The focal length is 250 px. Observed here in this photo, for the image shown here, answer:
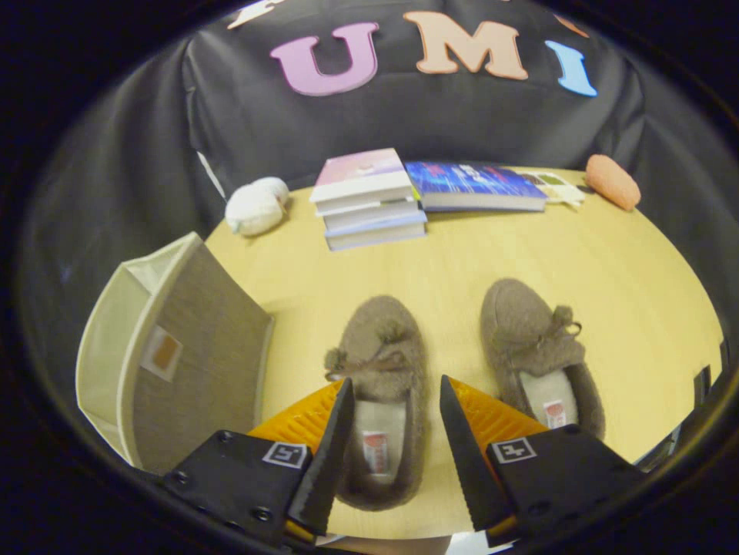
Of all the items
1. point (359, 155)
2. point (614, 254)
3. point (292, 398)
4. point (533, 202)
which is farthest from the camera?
point (359, 155)

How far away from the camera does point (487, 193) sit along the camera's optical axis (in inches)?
14.85

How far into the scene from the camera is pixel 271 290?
1.223 ft

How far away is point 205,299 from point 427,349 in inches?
9.20

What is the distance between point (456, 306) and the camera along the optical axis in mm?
282

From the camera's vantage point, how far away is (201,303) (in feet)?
0.663

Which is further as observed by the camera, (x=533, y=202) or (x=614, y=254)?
(x=533, y=202)

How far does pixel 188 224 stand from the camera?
0.633 meters

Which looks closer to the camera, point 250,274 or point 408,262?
point 408,262

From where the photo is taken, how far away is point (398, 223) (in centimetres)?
38.4

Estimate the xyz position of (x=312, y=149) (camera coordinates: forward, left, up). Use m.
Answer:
(0.678, 0.188, 0.455)

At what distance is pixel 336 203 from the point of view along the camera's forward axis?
0.370m

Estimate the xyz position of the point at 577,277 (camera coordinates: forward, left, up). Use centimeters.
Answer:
(26.6, -28.9, 0.3)

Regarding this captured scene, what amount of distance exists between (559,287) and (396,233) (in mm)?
262

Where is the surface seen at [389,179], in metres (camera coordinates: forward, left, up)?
(0.374, -0.027, 0.179)

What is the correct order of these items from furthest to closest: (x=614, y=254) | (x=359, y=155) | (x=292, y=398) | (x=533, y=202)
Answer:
(x=359, y=155) > (x=533, y=202) > (x=614, y=254) > (x=292, y=398)

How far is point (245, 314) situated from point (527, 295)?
309 mm

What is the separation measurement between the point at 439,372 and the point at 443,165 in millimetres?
482

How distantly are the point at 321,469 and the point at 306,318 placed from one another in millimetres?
265

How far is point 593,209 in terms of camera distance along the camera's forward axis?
1.256ft

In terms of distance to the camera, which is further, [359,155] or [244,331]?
[359,155]

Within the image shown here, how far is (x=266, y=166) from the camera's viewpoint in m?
0.710

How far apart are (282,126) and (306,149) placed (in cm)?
12.3
